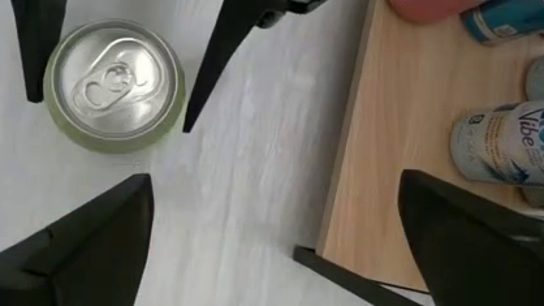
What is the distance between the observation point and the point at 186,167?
1.034 feet

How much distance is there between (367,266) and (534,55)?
228 mm

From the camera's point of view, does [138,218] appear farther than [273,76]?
No

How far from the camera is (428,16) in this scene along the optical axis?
0.31 m

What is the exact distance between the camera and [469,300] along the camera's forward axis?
8.8cm

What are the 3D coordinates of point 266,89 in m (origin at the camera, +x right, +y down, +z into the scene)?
(-0.006, -0.052, 0.339)

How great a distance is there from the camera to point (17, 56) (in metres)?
0.28

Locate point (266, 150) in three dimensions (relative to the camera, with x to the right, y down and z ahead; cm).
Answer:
(-0.6, -0.2, 33.7)

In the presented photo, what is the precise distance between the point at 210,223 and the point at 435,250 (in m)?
0.24

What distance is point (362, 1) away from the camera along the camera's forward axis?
1.222 feet

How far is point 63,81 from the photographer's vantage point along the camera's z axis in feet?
0.61

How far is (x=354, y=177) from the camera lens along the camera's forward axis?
1.016ft

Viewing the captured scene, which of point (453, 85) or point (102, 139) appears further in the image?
point (453, 85)

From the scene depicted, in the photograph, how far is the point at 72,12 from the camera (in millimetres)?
290

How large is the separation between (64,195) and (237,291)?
5.73 inches

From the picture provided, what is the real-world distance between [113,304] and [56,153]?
0.24 meters

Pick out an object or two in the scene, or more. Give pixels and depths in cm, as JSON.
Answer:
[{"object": "light green can", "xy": [112, 85], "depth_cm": 18.9}]

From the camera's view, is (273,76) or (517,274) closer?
(517,274)
